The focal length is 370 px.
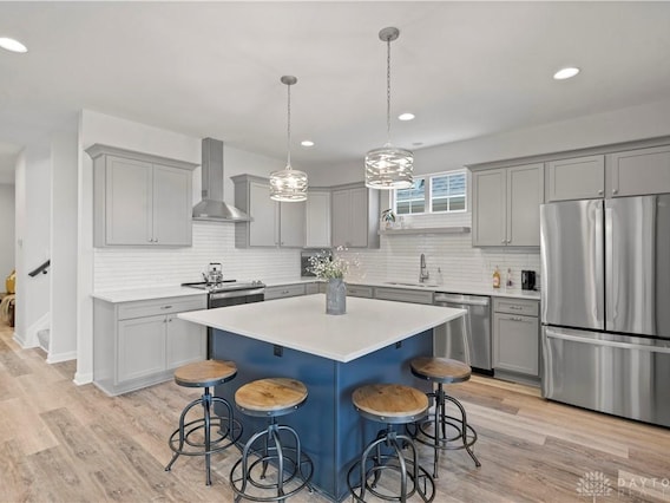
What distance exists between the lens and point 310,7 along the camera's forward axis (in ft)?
7.16

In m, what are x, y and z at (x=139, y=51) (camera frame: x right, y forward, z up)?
(-1.41, 2.66, 1.44)

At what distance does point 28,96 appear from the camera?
3.44 m

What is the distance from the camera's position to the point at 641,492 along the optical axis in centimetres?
219

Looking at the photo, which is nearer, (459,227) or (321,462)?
(321,462)

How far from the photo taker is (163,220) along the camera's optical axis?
14.0 feet

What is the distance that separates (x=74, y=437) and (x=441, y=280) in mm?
4270

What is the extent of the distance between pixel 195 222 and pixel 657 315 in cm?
495

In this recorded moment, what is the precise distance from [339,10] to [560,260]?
2.87 meters

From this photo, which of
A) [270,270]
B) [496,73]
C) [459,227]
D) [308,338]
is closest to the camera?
[308,338]

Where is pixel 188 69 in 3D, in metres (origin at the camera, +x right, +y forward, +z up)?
(-1.17, 2.93, 1.45)

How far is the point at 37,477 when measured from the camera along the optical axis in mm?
2275

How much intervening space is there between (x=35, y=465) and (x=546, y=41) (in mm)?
4438

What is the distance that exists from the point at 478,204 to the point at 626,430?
257cm

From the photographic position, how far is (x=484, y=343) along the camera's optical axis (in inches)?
163

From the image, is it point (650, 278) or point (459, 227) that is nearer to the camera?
point (650, 278)

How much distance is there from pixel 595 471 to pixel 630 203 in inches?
83.5

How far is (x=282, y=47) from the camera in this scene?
2.62 meters

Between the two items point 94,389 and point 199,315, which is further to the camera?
point 94,389

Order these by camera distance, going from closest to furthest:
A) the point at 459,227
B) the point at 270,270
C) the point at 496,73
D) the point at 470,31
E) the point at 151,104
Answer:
1. the point at 470,31
2. the point at 496,73
3. the point at 151,104
4. the point at 459,227
5. the point at 270,270

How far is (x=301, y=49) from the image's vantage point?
263cm

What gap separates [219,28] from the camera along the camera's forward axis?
2401 mm

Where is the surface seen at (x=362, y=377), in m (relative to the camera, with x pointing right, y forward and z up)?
(0.17, 2.27, -0.77)
